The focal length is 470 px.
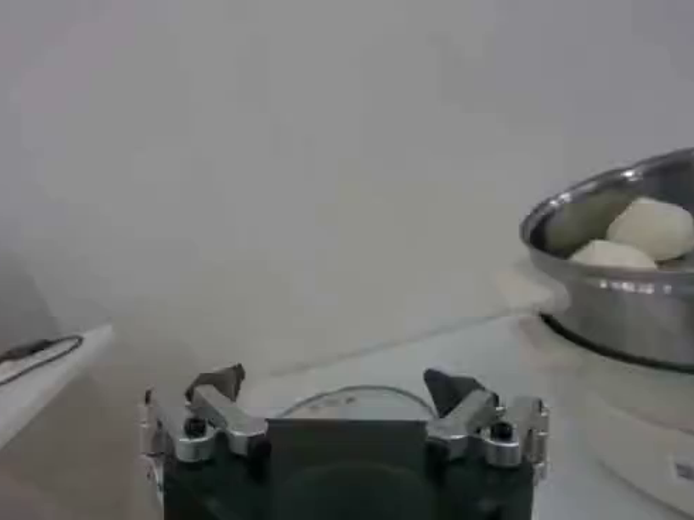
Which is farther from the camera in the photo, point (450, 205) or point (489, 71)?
point (450, 205)

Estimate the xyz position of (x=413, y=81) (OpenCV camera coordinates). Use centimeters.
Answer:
(9.2, -25.1, 66.1)

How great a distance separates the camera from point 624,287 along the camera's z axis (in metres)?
0.315

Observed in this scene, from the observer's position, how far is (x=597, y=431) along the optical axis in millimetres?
419

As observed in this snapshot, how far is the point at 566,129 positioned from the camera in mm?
670

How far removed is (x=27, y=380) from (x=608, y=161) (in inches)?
32.78

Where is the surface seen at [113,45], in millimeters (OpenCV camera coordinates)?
(-347, -319, 665)

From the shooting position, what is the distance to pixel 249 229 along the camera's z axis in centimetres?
74.4

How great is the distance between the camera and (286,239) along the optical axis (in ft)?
2.448

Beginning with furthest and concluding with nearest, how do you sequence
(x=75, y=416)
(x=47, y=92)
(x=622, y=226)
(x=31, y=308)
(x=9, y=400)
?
(x=75, y=416), (x=31, y=308), (x=47, y=92), (x=9, y=400), (x=622, y=226)

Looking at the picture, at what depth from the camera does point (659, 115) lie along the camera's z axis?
654mm

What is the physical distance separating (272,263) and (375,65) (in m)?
0.338

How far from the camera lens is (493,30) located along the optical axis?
24.91 inches

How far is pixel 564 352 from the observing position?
39.2 centimetres

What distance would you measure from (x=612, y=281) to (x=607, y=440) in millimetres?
172

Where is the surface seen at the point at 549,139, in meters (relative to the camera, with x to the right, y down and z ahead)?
(0.283, -0.170, 0.677)

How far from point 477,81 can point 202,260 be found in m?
0.499

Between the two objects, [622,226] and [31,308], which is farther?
[31,308]

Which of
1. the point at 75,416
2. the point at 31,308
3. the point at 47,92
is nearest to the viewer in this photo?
the point at 47,92

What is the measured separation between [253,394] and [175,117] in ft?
1.543

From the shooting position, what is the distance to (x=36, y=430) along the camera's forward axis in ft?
2.912

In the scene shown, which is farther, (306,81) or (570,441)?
(306,81)

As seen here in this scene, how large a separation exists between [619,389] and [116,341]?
77.4 centimetres
